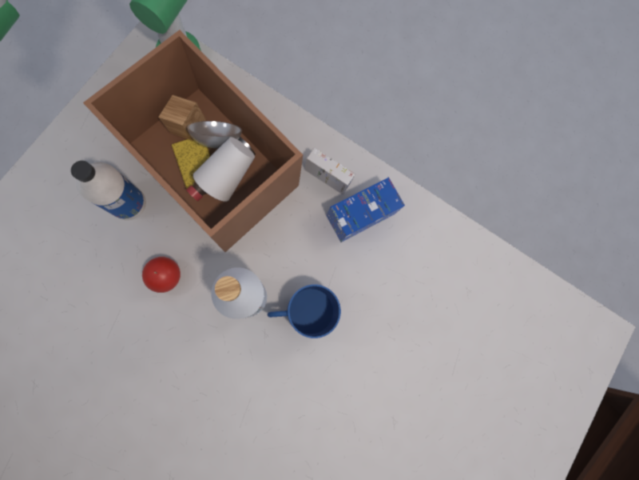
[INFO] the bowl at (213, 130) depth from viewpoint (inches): 30
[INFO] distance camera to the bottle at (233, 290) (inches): 20
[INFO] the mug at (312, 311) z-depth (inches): 31
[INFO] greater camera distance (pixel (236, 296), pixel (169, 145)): pixel (169, 145)
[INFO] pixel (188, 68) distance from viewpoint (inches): 31
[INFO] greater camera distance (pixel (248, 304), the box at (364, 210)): box at (364, 210)
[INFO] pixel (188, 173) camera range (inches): 31
